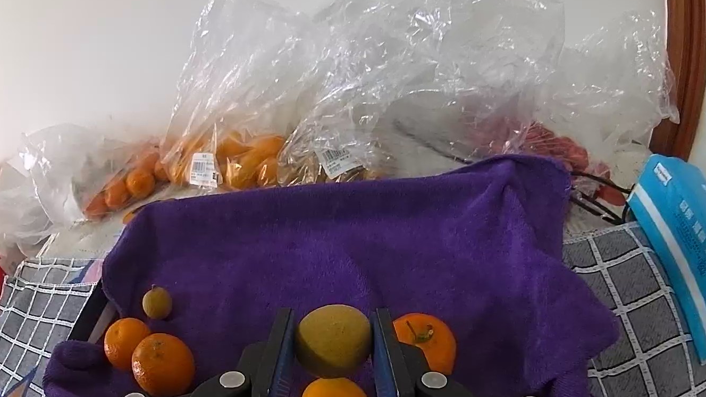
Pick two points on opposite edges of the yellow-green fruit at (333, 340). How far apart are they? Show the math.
True size ≈ 2.5 cm
Edge pixels: (333, 304), (333, 377)
Apparent size = 377 - 304 = 73 px
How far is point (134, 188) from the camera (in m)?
0.370
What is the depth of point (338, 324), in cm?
10.5
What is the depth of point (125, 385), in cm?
18.0
